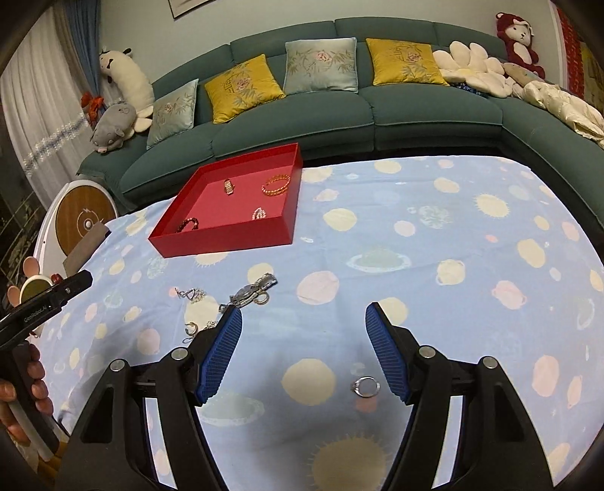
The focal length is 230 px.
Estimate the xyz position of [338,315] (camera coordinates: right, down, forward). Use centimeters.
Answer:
(3.7, 7.2, 22.8)

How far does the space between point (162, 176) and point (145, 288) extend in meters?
0.922

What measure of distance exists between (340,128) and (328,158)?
275 mm

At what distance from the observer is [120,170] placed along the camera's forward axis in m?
1.063

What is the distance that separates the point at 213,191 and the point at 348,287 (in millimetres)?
382

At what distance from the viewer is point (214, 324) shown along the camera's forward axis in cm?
25.2

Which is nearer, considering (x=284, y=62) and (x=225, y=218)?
(x=225, y=218)

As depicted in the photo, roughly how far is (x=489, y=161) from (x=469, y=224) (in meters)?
0.247

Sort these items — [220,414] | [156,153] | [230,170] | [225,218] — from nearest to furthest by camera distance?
1. [220,414]
2. [225,218]
3. [230,170]
4. [156,153]

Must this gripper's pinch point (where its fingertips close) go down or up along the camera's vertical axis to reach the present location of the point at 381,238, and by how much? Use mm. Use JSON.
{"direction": "up", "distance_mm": 45}

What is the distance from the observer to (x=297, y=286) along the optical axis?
0.265 metres

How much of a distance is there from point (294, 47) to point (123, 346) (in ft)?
5.031

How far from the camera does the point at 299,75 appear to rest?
1.038m

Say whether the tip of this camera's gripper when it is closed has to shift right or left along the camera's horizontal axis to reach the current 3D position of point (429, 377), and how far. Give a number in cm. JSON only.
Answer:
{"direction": "right", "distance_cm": 4.1}

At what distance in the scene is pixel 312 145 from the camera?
0.903 meters

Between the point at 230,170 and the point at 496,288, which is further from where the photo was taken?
the point at 230,170

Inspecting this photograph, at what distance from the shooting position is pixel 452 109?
0.721 m

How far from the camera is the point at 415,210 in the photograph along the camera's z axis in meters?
0.308

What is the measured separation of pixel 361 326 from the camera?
0.214 meters

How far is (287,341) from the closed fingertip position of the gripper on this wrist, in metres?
0.110

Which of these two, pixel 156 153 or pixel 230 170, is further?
pixel 156 153

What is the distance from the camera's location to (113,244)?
45.6 centimetres

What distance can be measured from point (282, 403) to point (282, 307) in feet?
0.346

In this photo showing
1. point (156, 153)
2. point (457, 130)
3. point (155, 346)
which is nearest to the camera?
point (155, 346)

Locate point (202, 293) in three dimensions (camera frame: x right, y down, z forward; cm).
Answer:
(-13.5, 6.5, 28.9)

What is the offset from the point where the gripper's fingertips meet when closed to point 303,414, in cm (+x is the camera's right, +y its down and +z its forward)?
(0.0, 11.1, 3.5)

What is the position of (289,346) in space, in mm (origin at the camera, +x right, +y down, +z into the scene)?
(-13, 101, 215)
